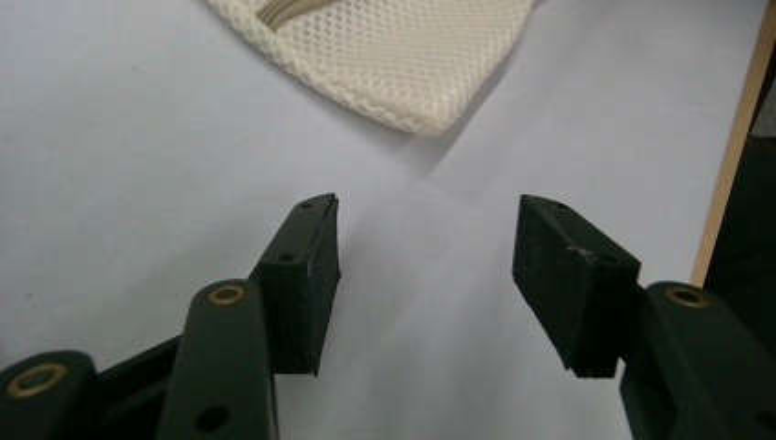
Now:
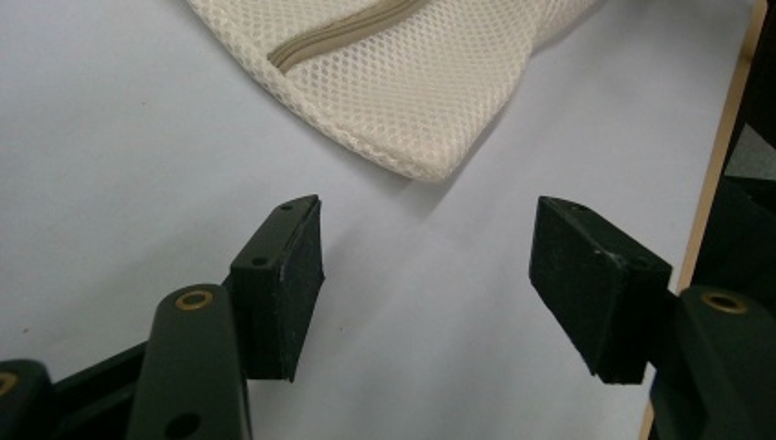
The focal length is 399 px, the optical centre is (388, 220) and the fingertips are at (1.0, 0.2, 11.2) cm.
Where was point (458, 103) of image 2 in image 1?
[458, 52]
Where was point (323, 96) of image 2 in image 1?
[316, 52]
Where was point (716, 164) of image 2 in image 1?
[745, 111]
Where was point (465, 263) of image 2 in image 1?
[471, 219]
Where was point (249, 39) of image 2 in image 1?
out of view
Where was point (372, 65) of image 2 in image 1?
[367, 18]
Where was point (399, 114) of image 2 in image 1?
[396, 67]
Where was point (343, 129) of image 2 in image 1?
[338, 85]
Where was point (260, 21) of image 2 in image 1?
out of view
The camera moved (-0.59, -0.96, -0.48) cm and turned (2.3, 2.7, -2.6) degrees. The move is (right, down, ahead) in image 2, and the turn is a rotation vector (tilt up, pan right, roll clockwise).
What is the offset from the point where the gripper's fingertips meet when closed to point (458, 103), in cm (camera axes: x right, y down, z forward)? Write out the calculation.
In image 1: (458, 52)
Lens distortion: small
Without the rotation = (458, 52) rotated by (-2.3, -2.7, 2.6) degrees = (445, 75)
Disparity in y = 75 − 103 = -28 px
Pixels from centre = 75 − 220 = -145 px
Depth = (focal length × move down − pixels from centre × move ahead) ÷ disparity = (399 × (-0.96) − (-145) × (-0.48)) ÷ (-28) = (-383.04 − 69.6) ÷ (-28) = -452.64 ÷ (-28) = 16.2 cm
Right of the camera = (x − centre x) × depth ÷ focal length = (458 − 388) × 16.2 ÷ 399 = 2.8 cm
Down from the camera = (y − centre y) × depth ÷ focal length = (103 − 220) × 16.2 ÷ 399 = -4.8 cm
From the fingertips = (right, down, depth) − fingertips = (2.8, -4.8, 16.2) − (1.0, 0.2, 11.2) = (1.8, -5.0, 5.0) cm
Between the fingers? no
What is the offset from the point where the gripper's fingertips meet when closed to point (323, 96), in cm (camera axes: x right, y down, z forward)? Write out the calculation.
In image 1: (316, 52)
Lens distortion: small
Without the rotation = (316, 52) rotated by (-2.3, -2.7, 2.6) degrees = (305, 66)
Disparity in y = 66 − 96 = -30 px
Pixels from centre = 66 − 220 = -154 px
Depth = (focal length × move down − pixels from centre × move ahead) ÷ disparity = (399 × (-0.96) − (-154) × (-0.48)) ÷ (-30) = (-383.04 − 73.92) ÷ (-30) = -456.96 ÷ (-30) = 15.2 cm
Right of the camera = (x − centre x) × depth ÷ focal length = (323 − 388) × 15.2 ÷ 399 = -2.5 cm
Down from the camera = (y − centre y) × depth ÷ focal length = (96 − 220) × 15.2 ÷ 399 = -4.7 cm
From the fingertips = (right, down, depth) − fingertips = (-2.5, -4.7, 15.2) − (1.0, 0.2, 11.2) = (-3.5, -4.9, 4.0) cm
Between the fingers? no
